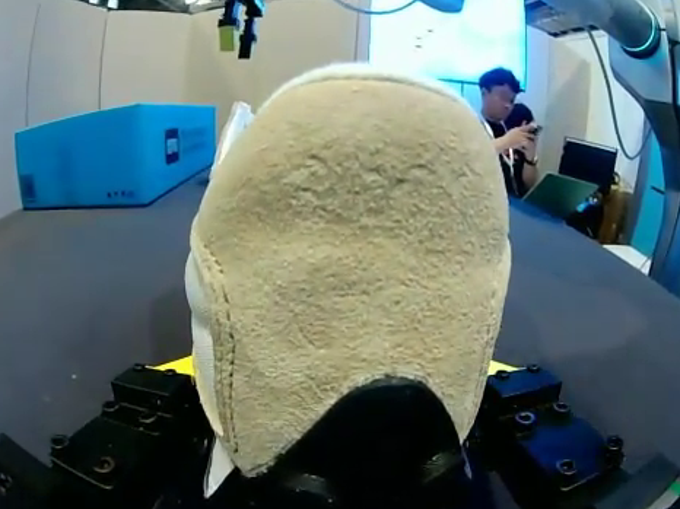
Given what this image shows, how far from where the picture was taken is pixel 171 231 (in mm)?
289

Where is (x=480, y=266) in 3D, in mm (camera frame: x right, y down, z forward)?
(27, 3, 55)

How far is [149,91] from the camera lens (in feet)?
6.382

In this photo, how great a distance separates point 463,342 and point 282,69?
2530 mm

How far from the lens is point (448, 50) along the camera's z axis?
150.4cm

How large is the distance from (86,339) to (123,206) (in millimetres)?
290

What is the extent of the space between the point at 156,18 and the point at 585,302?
3.059 m

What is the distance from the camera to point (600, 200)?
1709 mm

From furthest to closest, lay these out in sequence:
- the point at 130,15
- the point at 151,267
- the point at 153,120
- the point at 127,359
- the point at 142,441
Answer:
1. the point at 130,15
2. the point at 153,120
3. the point at 151,267
4. the point at 127,359
5. the point at 142,441

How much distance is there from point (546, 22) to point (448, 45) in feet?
6.679

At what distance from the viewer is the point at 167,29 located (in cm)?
179.7

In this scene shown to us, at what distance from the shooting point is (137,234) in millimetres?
276

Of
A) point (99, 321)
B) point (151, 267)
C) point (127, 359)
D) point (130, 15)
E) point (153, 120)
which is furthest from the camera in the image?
point (130, 15)

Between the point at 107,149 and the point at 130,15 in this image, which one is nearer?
the point at 107,149

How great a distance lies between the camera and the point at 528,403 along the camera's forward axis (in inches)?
2.50

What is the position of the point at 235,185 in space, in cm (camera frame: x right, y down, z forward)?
(-1.8, -1.1, 4.9)

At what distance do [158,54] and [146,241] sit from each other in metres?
2.649

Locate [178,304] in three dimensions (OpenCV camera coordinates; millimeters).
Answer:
(-106, 34, 182)

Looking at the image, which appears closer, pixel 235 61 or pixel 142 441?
pixel 142 441

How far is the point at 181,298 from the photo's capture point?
0.616 feet

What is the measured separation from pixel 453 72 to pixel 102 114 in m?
1.857

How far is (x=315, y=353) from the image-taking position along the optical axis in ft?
0.169
